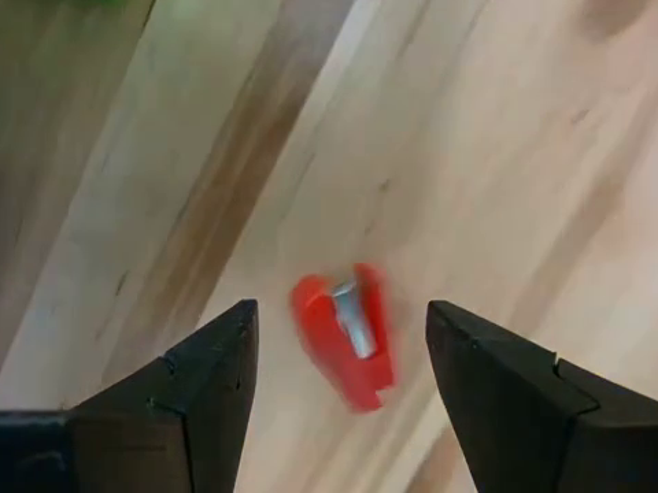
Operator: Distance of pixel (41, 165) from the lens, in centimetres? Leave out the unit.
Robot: 11.1
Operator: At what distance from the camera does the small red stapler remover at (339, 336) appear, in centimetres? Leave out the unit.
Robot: 12.0
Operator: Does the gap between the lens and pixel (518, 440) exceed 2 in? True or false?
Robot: True.
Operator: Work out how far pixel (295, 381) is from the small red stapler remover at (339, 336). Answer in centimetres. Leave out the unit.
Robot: 2.8
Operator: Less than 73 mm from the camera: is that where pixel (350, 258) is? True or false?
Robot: False.
